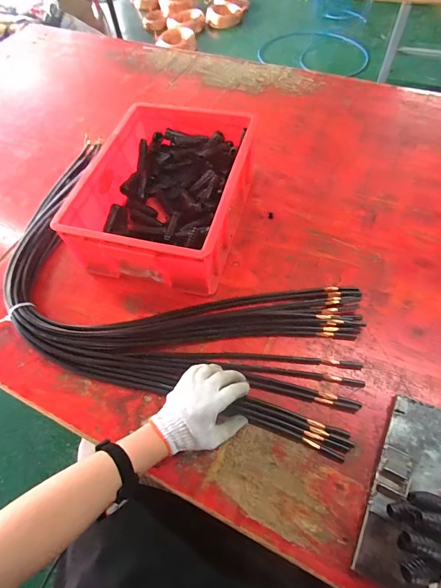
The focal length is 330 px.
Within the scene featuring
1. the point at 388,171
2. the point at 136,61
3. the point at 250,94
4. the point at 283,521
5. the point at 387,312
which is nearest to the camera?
the point at 283,521

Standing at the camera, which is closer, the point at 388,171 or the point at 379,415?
the point at 379,415

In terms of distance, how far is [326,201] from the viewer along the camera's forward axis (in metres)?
0.757

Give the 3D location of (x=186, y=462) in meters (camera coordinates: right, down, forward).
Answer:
(-0.053, 0.265, 0.524)

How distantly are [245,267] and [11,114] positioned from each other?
84.0cm

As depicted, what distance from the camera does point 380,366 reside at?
578mm

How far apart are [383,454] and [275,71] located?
3.646 feet

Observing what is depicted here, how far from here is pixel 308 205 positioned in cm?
75.7

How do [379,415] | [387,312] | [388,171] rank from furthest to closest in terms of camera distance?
1. [388,171]
2. [387,312]
3. [379,415]

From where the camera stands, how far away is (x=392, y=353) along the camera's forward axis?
1.927 feet

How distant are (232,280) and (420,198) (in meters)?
0.457

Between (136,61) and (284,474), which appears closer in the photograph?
(284,474)

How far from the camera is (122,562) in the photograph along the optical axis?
499mm

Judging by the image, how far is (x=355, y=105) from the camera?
93.8 centimetres

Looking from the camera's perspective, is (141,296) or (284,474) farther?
(141,296)

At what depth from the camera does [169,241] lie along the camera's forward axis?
0.687m

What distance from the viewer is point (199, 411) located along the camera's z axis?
1.612 ft

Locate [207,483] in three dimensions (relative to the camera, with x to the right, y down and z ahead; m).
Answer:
(-0.020, 0.290, 0.509)

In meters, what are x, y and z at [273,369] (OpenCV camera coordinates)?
(0.093, 0.131, 0.579)

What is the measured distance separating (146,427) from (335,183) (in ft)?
2.159

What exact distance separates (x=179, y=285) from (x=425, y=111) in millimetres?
844

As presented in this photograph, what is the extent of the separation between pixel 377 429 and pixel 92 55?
143.7 centimetres

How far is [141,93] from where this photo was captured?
1.037 m
